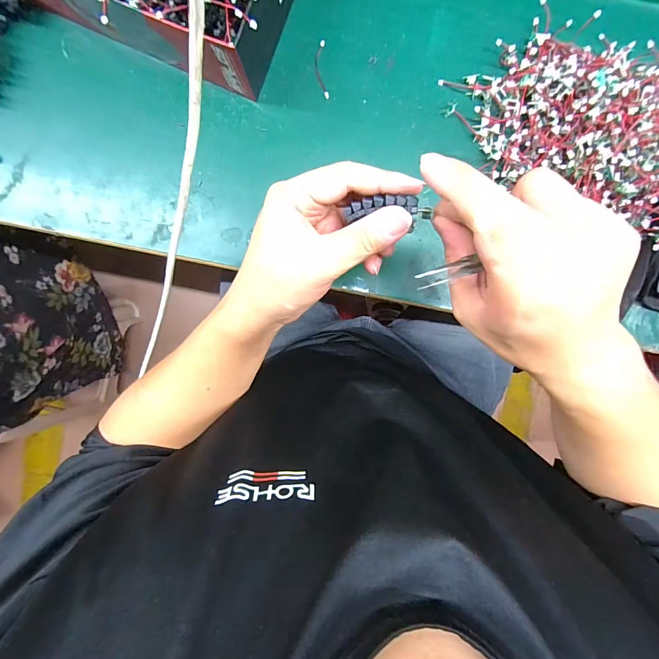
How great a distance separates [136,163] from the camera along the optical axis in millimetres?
389

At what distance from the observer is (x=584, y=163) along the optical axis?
0.342 meters

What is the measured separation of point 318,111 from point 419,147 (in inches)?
4.44

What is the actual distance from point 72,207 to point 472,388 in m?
0.560

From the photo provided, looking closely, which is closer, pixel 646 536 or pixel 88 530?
pixel 88 530

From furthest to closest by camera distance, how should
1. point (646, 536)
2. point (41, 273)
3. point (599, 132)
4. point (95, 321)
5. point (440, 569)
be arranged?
point (95, 321) → point (41, 273) → point (599, 132) → point (646, 536) → point (440, 569)

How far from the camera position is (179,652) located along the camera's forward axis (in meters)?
0.156

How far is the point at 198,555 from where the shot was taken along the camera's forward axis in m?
0.193

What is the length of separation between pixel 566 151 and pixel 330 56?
255mm

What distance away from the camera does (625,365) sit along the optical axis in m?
0.236

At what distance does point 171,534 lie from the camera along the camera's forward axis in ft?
0.677

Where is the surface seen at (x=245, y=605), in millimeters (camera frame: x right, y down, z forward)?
(-40, 131, 170)

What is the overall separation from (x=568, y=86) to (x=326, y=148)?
9.28 inches

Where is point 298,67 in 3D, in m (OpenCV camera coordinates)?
(-0.032, -0.272, 0.371)

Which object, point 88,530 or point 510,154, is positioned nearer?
point 88,530

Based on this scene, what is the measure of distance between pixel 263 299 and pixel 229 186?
211mm

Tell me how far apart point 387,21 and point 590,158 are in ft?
0.790

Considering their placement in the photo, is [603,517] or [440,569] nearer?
[440,569]

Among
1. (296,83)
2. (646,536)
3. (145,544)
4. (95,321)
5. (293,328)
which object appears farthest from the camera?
(95,321)

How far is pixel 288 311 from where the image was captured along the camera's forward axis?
0.807ft

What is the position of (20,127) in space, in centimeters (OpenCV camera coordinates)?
(-32.9, -21.5, 38.0)

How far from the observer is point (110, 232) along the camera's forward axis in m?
0.395

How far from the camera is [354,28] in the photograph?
361 mm
